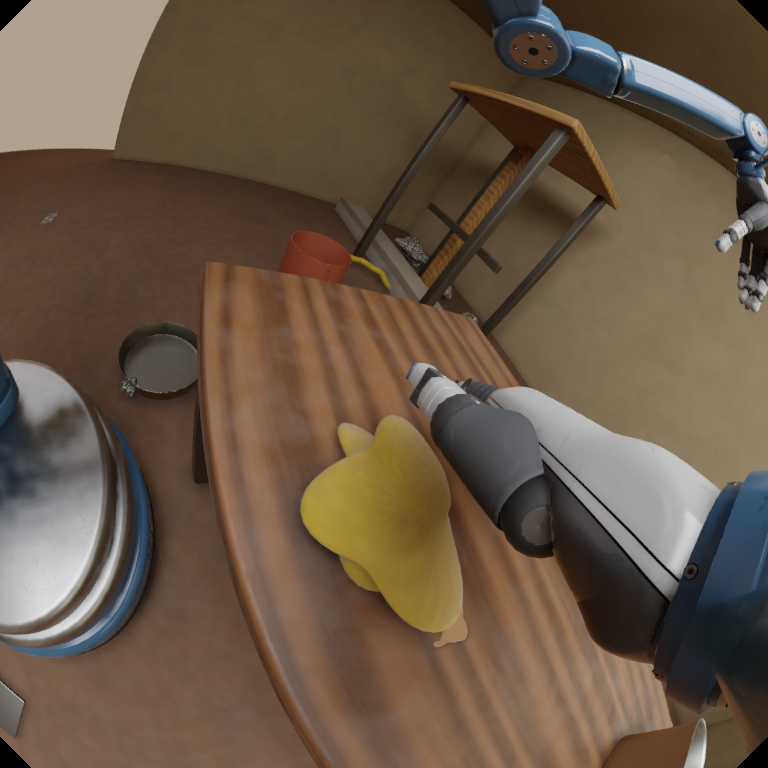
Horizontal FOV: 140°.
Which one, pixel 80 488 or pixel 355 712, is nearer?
pixel 355 712

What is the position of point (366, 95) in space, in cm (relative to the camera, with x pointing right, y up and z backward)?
(-15.1, 249.5, -190.4)

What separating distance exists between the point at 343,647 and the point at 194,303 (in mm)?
1260

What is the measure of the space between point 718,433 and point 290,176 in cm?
385.3

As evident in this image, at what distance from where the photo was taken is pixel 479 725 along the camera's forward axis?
149 mm

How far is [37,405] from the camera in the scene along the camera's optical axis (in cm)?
31.7

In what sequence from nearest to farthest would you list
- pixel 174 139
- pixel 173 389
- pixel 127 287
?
pixel 173 389 → pixel 127 287 → pixel 174 139

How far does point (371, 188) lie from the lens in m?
2.762

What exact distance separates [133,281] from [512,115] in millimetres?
1994

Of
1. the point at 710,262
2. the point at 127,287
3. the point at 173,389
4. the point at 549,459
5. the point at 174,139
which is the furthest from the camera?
the point at 174,139

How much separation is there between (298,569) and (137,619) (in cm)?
64.7

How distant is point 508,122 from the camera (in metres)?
1.302

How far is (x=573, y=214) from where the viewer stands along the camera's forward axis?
74.51 inches

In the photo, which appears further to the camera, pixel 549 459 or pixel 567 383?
pixel 567 383

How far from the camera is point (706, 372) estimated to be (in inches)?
47.75

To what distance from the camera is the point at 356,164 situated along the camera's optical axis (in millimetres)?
2481

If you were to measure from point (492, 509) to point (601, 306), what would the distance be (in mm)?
2345

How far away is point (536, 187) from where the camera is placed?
211.0 cm

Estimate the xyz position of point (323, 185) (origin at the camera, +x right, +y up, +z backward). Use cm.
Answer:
(-57.8, 189.6, -255.2)

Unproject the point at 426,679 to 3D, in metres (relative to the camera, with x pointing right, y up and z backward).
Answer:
(0.034, -0.238, -0.172)

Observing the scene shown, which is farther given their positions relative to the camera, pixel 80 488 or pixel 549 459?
pixel 80 488

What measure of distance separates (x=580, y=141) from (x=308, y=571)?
5.337 feet

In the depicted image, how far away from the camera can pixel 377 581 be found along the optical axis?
0.194 metres
